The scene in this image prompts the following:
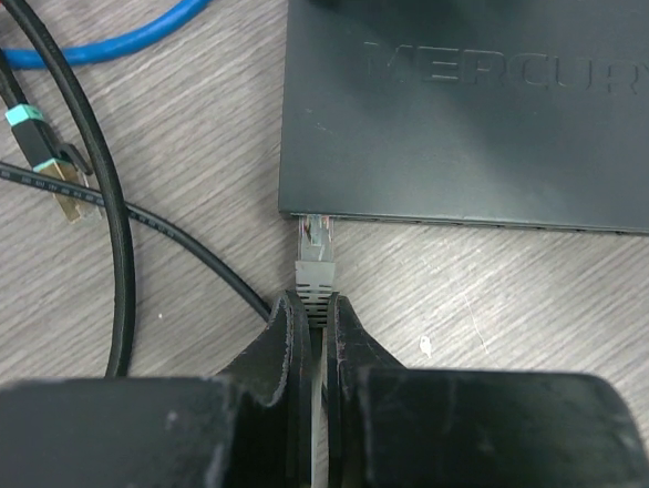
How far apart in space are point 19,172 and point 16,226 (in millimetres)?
21

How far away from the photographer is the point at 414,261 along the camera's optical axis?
0.159 metres

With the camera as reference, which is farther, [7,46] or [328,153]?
[7,46]

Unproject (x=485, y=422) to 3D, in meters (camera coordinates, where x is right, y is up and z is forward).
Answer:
(0.012, -0.013, 0.032)

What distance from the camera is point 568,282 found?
161 mm

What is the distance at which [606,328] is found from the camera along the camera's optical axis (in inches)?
6.29

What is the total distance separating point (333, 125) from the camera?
13.9 cm

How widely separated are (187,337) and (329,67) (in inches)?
4.09

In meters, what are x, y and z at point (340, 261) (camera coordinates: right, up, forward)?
(0.006, -0.006, 0.158)

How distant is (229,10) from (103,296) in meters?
0.114

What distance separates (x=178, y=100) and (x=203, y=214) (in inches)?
1.69

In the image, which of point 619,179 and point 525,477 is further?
point 619,179

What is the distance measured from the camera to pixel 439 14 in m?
0.144

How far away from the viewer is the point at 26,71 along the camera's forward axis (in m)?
0.158

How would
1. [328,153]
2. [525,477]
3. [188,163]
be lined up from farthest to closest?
[188,163] > [328,153] > [525,477]

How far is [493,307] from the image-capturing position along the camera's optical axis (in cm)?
15.9

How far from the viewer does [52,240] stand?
15.5 cm

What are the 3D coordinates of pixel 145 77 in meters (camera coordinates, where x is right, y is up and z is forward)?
(-0.065, 0.061, 0.160)

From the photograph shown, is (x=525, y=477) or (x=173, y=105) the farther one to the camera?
(x=173, y=105)

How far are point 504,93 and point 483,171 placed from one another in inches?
1.04

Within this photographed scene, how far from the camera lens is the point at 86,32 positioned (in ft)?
0.526

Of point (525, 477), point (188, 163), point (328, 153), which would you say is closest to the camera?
point (525, 477)

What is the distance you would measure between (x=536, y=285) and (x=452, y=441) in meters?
0.146
